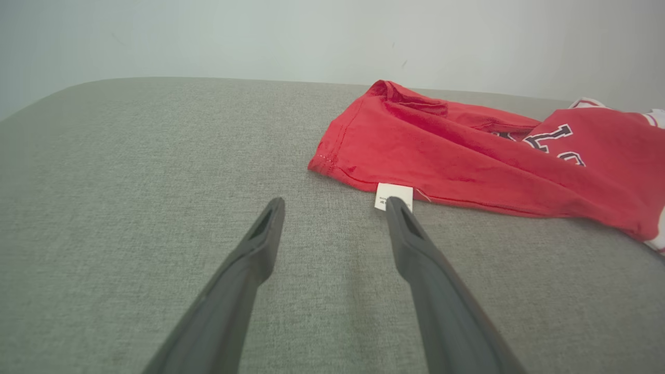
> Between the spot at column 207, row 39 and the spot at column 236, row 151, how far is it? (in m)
Just about 0.424 meters.
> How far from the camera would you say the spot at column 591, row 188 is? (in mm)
Estimated at 201 millimeters.
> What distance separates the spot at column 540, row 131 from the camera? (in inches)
Roughly 10.1 inches from the viewpoint.
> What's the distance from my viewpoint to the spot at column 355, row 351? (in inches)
Around 5.1 inches.
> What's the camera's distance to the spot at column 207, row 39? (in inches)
Estimated at 19.5 inches.
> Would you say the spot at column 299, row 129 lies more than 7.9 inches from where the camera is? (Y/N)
Y
